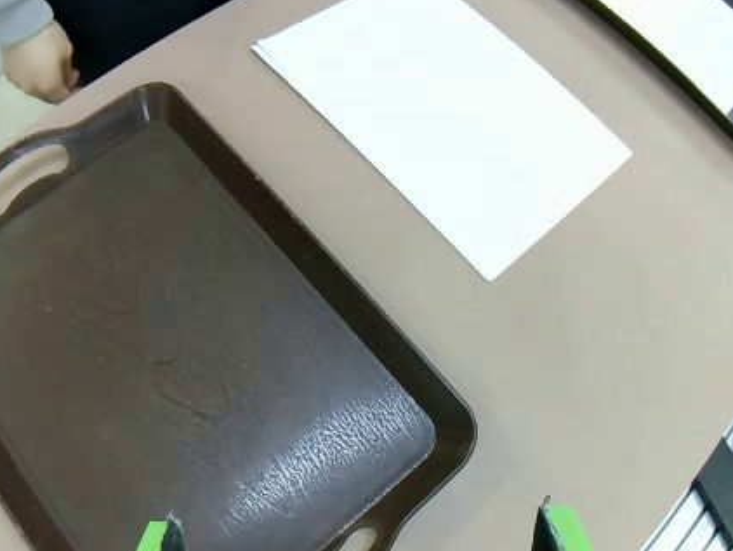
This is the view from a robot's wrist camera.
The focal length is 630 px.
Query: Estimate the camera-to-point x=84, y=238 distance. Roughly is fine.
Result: approx. 45 centimetres
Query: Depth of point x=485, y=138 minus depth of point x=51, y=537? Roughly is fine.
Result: approx. 18 centimetres
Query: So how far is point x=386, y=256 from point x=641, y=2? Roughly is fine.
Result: approx. 47 centimetres
